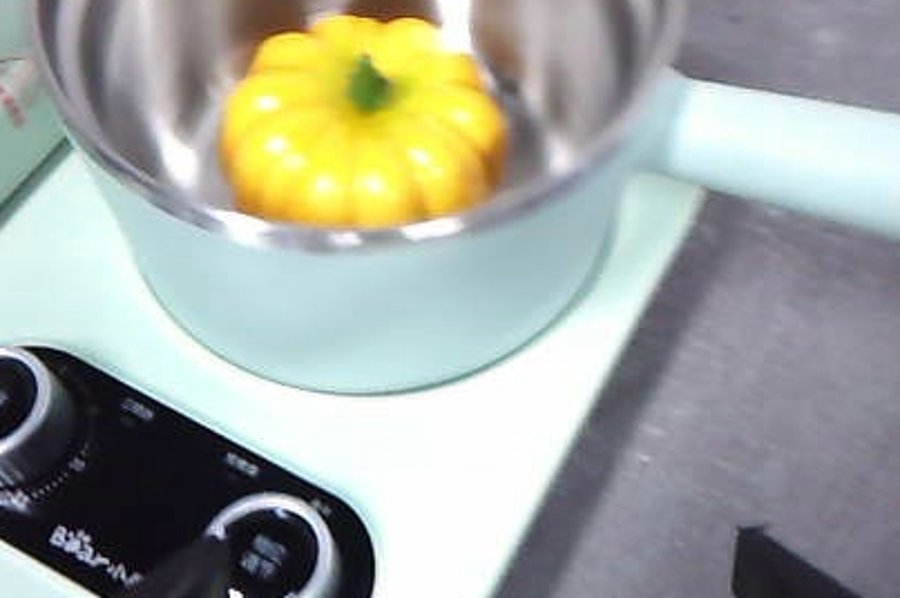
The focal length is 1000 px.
To line the gripper up with the yellow-orange pumpkin, it needs to move 0.031 m left.
The lateral and vertical move bringing the gripper in line with the small steamer is 0.015 m left and 0.000 m up.
In the wrist camera view, aligning the jaws with the stubby side handle takes a move of 0.090 m right and 0.017 m up.
Measured from the camera, the small steamer is 0.228 m away.
The approach-axis offset between the TCP and the yellow-orange pumpkin is 0.165 m.
